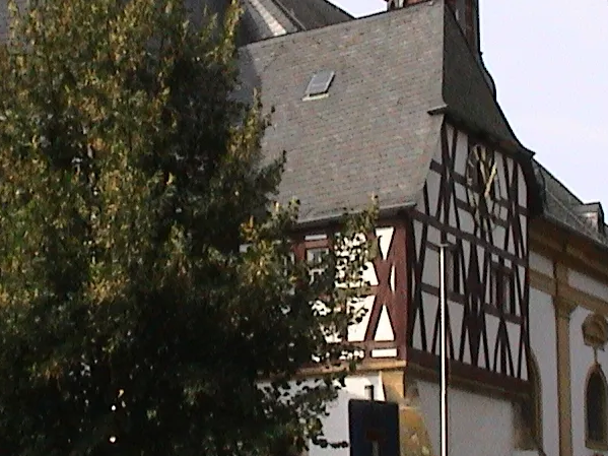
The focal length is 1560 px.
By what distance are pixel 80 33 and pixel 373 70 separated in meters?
10.1

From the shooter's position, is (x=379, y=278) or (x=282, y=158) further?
(x=379, y=278)

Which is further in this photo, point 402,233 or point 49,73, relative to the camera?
point 402,233

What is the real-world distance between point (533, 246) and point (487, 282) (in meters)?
2.77

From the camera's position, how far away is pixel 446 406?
20955 mm

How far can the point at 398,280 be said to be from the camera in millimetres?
20857

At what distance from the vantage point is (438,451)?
68.0 feet

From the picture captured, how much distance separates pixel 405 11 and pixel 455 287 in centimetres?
515

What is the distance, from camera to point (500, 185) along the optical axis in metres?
24.1

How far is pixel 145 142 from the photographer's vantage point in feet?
46.3

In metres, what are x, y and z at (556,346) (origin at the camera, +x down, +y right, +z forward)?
(1.98, 4.22, 26.33)

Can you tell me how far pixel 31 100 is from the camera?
47.8 ft

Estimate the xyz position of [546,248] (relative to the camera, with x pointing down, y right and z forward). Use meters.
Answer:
(0.34, 4.05, 26.28)

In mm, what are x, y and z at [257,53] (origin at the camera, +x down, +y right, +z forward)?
(-2980, -797, 26500)

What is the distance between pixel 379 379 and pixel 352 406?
12.5 meters

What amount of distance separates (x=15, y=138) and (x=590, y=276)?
16016 millimetres

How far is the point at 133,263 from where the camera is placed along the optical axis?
1358 centimetres

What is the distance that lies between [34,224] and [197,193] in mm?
1603

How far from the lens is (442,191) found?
2210 centimetres

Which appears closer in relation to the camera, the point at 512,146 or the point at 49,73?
the point at 49,73

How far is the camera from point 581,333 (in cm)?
2762
